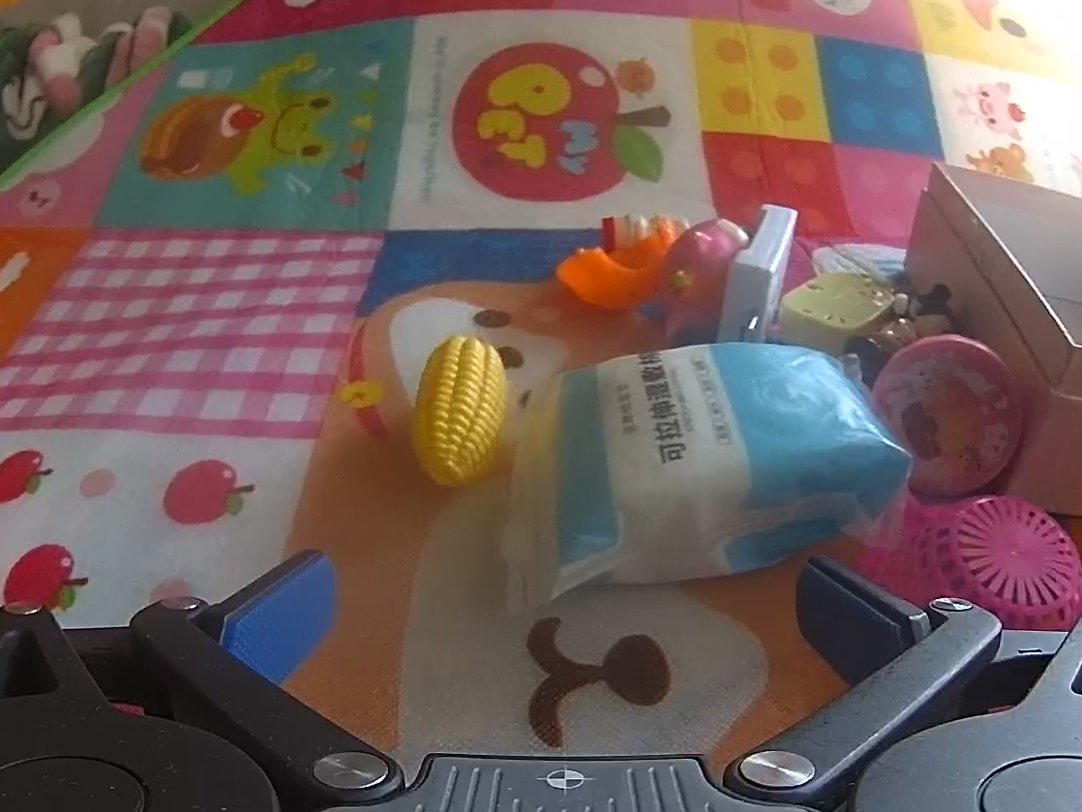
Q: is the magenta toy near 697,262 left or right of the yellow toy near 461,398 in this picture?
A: right
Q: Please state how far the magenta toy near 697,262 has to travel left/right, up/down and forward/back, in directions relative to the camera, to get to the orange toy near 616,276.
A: left 1.2 in, down 0.1 in, forward 1.1 in
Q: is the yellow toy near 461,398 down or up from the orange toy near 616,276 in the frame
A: down
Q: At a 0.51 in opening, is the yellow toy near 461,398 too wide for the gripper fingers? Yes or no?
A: yes
